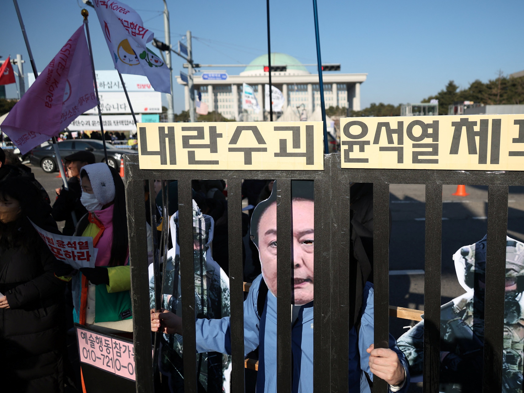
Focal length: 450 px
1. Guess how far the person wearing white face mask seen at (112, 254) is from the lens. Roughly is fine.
Roughly 2.4 m.
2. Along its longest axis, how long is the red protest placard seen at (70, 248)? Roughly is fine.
Roughly 0.4 m.
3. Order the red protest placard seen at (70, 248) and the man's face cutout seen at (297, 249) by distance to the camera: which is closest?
The man's face cutout.
